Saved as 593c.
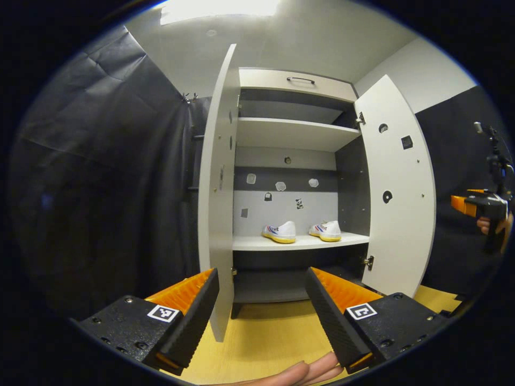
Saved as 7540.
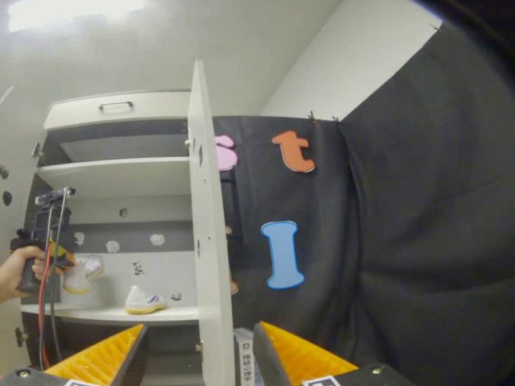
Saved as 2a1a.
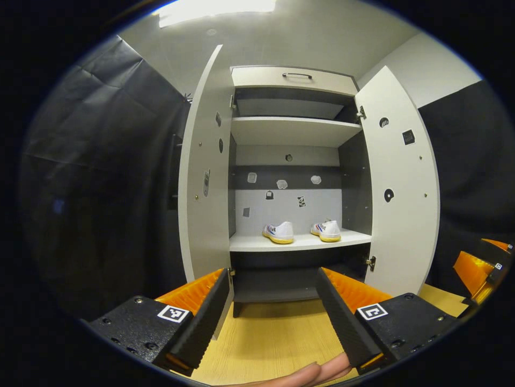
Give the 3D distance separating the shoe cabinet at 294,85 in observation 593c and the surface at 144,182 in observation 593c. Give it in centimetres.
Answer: about 78 centimetres
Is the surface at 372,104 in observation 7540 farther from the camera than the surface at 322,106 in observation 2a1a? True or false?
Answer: true
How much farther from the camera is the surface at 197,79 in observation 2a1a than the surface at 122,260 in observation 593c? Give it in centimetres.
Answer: 60 centimetres
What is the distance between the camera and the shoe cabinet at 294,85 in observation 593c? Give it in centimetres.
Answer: about 51 centimetres
